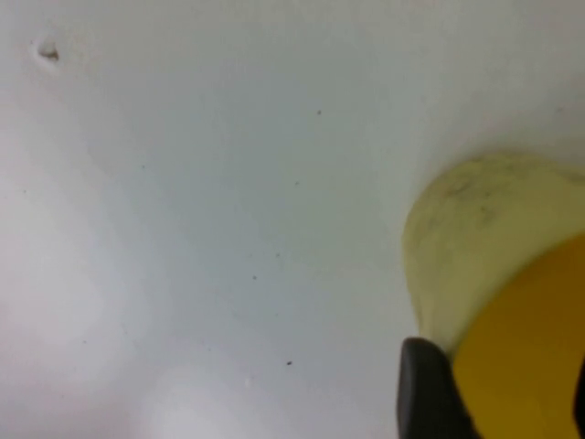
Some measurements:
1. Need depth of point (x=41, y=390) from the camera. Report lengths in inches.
About 10.0 in.
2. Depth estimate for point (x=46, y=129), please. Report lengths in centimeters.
About 20.1 cm.
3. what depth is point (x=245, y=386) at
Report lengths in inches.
About 9.7 in.
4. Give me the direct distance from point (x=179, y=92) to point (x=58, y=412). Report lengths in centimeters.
About 16.3 cm.
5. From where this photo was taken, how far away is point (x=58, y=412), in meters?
About 0.259 m.
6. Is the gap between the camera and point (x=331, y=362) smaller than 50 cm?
Yes.
